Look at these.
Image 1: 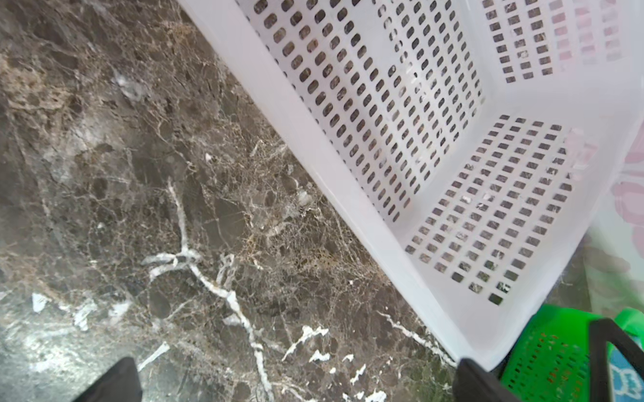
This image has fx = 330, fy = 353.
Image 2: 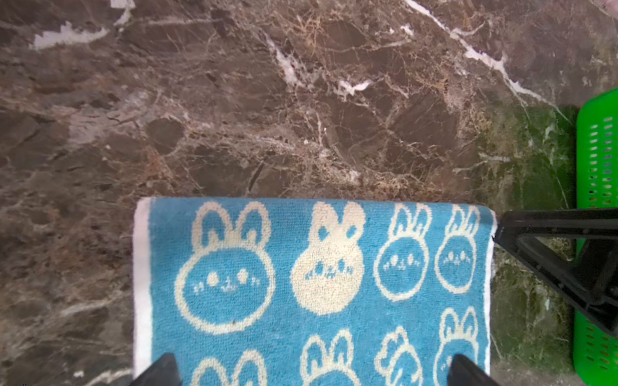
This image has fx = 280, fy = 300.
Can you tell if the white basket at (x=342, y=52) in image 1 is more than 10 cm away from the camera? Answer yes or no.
Yes.
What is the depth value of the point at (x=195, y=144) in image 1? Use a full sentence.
Looking through the camera, the point at (x=195, y=144) in image 1 is about 19.2 cm away.
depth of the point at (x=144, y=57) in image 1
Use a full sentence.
The range from the camera to the point at (x=144, y=57) in image 1 is 16.8 cm.
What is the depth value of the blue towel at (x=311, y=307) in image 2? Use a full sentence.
The blue towel at (x=311, y=307) in image 2 appears at a camera distance of 16.5 cm.
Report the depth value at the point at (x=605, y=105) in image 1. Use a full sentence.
The camera sees the point at (x=605, y=105) in image 1 at a depth of 28.3 cm.
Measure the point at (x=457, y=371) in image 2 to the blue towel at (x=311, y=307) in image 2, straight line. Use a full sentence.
Between the point at (x=457, y=371) in image 2 and the blue towel at (x=311, y=307) in image 2, the distance is 9.3 cm.
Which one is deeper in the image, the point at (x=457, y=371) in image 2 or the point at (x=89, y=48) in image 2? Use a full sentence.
Between the point at (x=89, y=48) in image 2 and the point at (x=457, y=371) in image 2, the more distant from the lens is the point at (x=89, y=48) in image 2.
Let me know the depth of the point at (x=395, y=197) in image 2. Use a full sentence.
In camera coordinates, the point at (x=395, y=197) in image 2 has a depth of 20.5 cm.
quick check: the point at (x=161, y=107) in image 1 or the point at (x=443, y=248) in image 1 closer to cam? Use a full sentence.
Comparing how far the point at (x=161, y=107) in image 1 and the point at (x=443, y=248) in image 1 are from the camera, the nearer is the point at (x=161, y=107) in image 1.
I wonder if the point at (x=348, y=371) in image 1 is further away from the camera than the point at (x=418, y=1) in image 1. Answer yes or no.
Yes.
